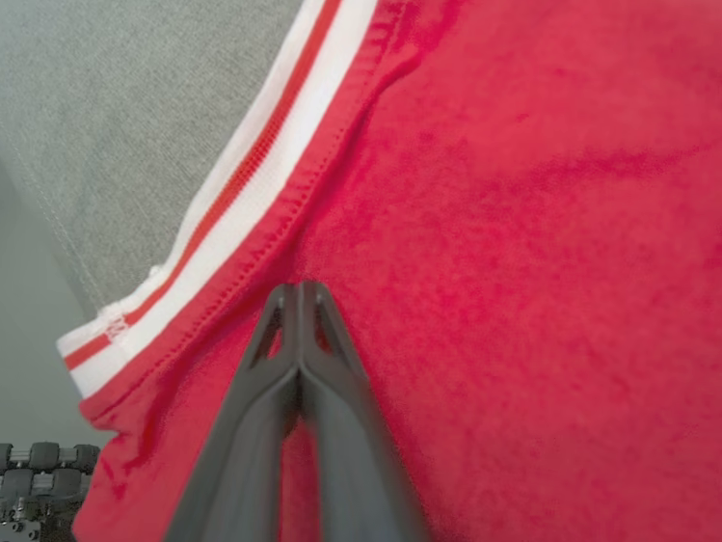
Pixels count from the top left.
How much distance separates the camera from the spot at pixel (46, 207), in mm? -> 192
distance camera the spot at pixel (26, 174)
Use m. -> 0.207
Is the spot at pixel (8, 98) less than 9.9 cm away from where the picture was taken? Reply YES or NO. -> NO
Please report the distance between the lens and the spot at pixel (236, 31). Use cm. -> 19.1
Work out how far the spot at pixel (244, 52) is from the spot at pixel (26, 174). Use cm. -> 12.4
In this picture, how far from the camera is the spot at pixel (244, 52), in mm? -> 183
